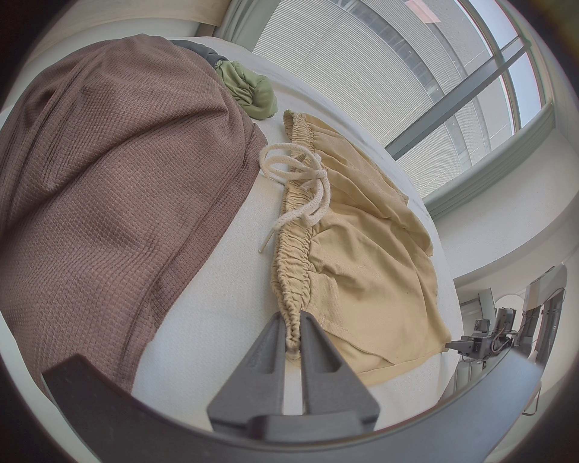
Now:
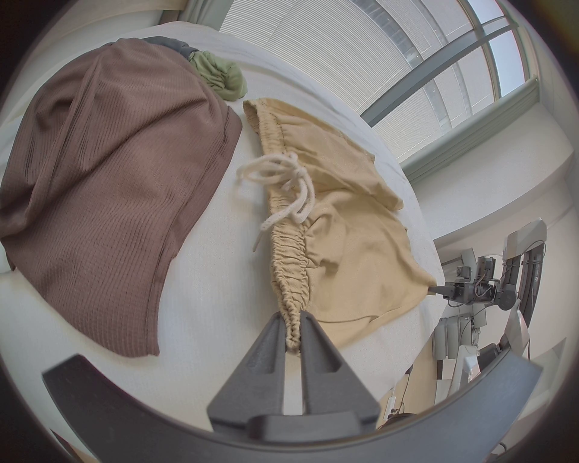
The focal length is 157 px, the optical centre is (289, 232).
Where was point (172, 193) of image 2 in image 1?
[156, 238]
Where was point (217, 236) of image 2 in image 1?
[218, 305]
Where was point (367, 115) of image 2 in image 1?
[390, 149]
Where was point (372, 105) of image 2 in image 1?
[395, 139]
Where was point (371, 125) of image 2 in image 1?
[394, 158]
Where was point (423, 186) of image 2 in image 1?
[443, 223]
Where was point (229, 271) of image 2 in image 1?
[230, 357]
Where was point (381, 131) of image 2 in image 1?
[403, 166]
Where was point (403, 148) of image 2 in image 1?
[424, 183]
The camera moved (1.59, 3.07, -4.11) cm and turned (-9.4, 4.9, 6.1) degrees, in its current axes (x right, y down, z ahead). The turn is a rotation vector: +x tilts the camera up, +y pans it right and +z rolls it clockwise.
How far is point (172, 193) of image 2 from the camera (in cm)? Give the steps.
In image 1: (156, 238)
Lens distortion: too large to triangulate
Depth ≈ 10.1 cm
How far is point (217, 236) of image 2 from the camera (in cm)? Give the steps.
In image 1: (218, 305)
Lens distortion: too large to triangulate
Depth ≈ 12.6 cm
